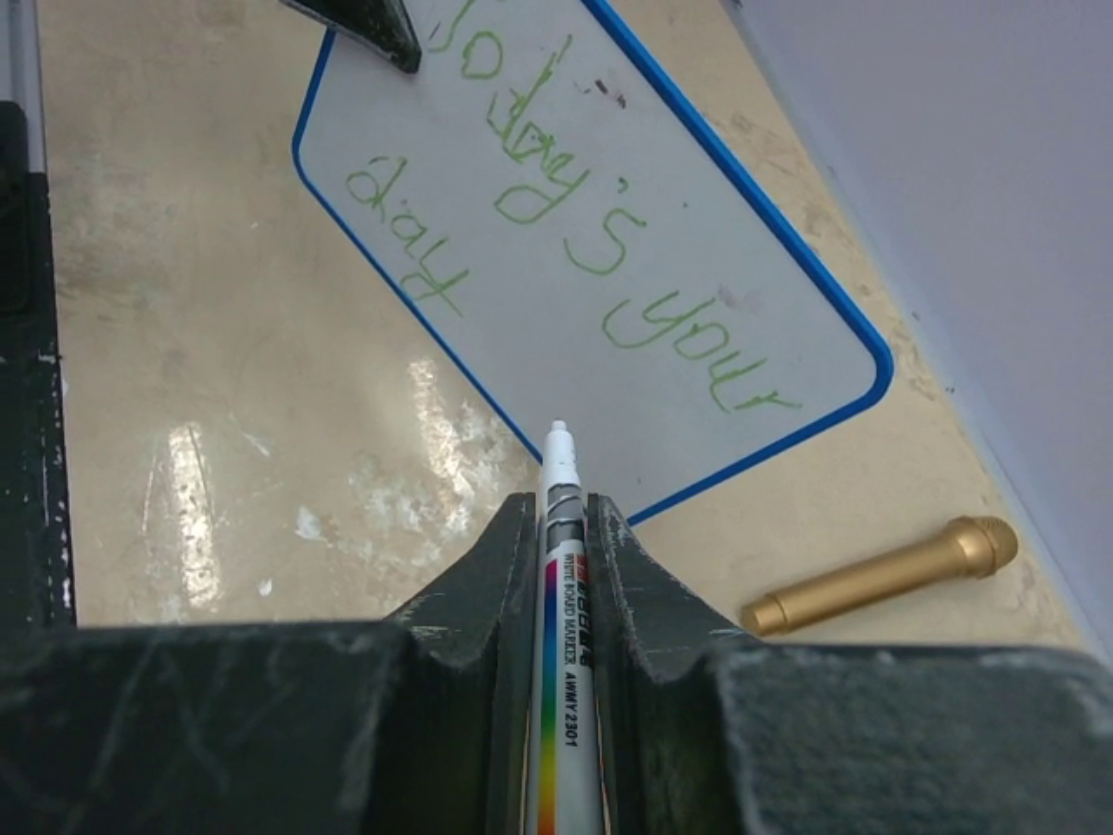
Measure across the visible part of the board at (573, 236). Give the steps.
Real size ~ 24.1 cm
Edge pixels: (425, 56), (758, 460)
Size in the image = sqrt((758 - 425)**2 + (460 - 56)**2) = 524 px
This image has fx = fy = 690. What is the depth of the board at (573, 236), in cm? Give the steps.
Depth = focal length * real size / size in the image = 690 * 24.1 / 524 = 31.7 cm
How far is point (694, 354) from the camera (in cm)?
30.9
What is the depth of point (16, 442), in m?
0.442
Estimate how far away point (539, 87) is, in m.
0.285
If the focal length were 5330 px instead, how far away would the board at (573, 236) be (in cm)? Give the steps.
Depth = focal length * real size / size in the image = 5330 * 24.1 / 524 = 245.1 cm
